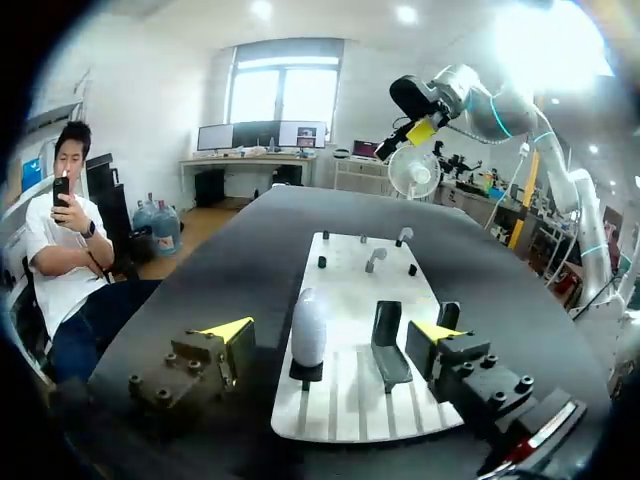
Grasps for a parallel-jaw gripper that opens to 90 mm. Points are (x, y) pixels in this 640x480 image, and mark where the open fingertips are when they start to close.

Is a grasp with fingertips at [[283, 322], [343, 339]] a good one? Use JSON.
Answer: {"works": true}

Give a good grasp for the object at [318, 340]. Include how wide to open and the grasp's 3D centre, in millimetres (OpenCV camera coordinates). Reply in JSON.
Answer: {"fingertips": [[277, 338], [340, 343]], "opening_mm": 43, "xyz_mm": [-14, 66, 131]}

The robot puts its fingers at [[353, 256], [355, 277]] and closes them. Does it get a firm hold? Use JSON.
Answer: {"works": false, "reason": "misses"}

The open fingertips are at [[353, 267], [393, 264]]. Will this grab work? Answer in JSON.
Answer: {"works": true}

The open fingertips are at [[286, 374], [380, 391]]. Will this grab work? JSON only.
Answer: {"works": false, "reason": "finger_hits_object"}

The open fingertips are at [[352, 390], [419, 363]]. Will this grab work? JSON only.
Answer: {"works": true}

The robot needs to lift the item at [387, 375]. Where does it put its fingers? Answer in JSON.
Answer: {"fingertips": [[358, 355], [410, 353]]}

